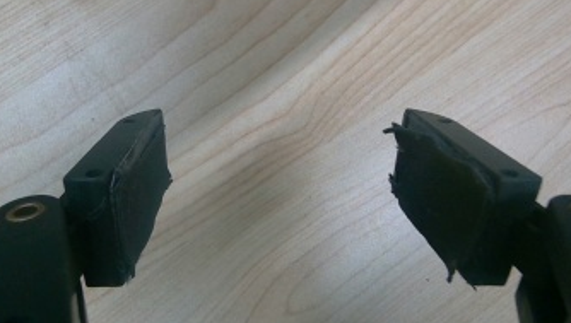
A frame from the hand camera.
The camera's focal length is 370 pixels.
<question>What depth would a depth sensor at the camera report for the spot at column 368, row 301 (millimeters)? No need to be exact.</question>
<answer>148</answer>
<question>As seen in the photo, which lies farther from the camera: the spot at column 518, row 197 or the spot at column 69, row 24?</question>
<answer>spot at column 69, row 24</answer>
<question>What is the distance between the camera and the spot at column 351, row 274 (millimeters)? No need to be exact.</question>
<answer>148</answer>
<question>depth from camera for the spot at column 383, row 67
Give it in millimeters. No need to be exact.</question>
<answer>155</answer>
